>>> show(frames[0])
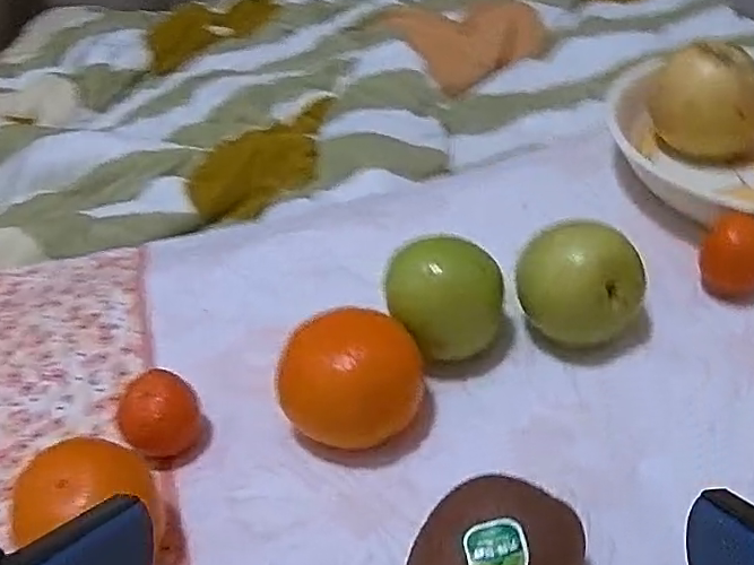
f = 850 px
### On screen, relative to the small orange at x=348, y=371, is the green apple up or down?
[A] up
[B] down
[A] up

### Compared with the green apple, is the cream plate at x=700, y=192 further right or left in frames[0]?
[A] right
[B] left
[A] right

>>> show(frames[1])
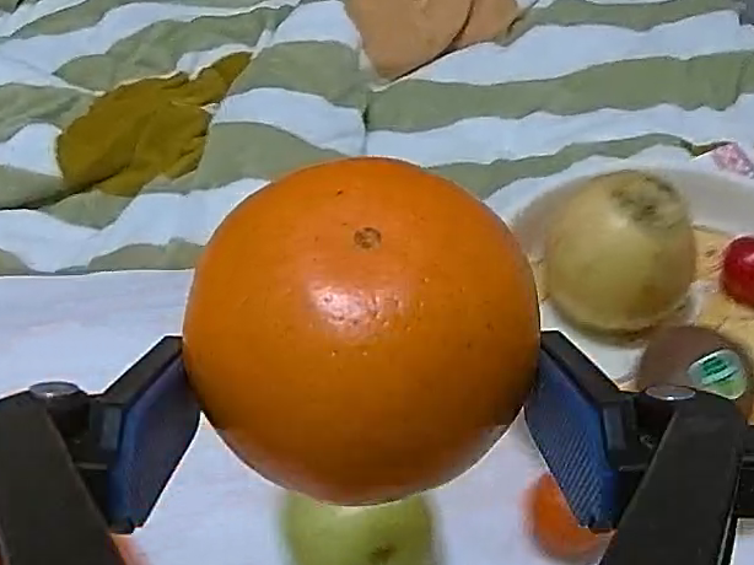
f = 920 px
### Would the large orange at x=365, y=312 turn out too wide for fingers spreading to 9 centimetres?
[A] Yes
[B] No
[B] No

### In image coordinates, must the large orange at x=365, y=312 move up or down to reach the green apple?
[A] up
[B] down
[B] down

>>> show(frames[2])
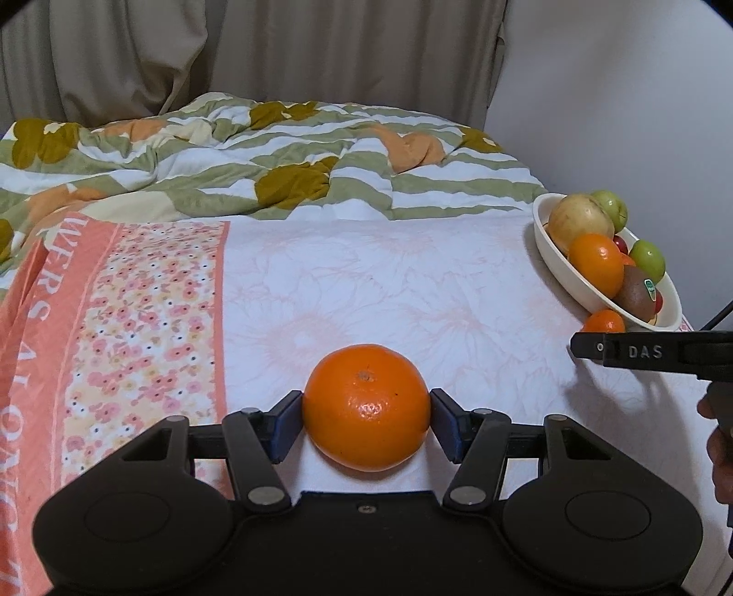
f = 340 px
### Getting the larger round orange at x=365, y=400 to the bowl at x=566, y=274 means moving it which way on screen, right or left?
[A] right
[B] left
[A] right

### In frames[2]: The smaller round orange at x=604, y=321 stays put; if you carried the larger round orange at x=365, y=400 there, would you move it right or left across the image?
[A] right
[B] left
[A] right

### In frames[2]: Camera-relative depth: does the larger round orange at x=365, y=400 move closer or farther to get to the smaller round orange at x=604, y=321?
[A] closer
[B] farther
[B] farther

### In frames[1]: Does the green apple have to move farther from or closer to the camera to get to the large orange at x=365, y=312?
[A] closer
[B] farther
[A] closer

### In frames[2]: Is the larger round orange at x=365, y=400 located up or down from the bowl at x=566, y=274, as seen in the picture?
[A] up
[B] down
[B] down

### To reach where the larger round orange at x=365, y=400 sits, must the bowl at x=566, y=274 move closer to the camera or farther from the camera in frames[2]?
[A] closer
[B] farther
[A] closer

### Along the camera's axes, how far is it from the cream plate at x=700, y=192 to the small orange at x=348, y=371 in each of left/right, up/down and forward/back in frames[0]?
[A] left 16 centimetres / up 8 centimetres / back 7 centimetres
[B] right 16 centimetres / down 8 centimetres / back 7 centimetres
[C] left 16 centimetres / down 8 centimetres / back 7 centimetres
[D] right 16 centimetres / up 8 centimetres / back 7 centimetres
[C] left 16 centimetres / down 8 centimetres / back 7 centimetres

